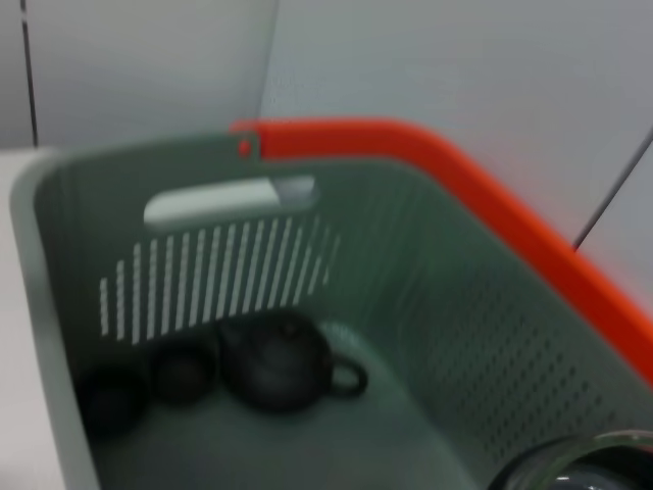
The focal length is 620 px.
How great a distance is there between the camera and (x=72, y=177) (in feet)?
1.047

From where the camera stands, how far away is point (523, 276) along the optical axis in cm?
37.5

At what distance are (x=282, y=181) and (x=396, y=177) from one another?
86 millimetres

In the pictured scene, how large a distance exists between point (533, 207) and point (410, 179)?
0.274 feet

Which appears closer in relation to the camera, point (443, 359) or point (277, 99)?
point (443, 359)

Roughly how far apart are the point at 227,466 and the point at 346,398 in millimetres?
106

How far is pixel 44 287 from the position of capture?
260 millimetres

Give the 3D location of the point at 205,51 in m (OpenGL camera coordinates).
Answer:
(-0.136, 0.210, -0.665)

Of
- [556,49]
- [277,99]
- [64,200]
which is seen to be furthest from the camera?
[277,99]

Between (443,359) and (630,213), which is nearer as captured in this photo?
(630,213)

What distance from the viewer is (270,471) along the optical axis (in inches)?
16.95

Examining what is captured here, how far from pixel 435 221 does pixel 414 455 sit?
7.04 inches

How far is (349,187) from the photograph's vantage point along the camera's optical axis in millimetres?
425

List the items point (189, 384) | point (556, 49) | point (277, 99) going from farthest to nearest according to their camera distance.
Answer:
point (277, 99)
point (189, 384)
point (556, 49)

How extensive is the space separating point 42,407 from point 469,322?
0.947ft

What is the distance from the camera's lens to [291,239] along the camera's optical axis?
43.2cm

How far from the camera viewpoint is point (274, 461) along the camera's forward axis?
1.432ft

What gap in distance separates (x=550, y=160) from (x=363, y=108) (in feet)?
0.702

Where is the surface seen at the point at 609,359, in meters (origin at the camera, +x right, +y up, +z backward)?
(0.150, -0.061, -0.339)

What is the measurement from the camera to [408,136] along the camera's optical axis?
42.7cm

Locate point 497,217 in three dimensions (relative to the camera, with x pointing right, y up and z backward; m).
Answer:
(0.104, 0.019, -0.392)

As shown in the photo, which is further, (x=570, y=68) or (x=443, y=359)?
(x=443, y=359)

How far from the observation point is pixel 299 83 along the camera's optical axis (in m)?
0.653
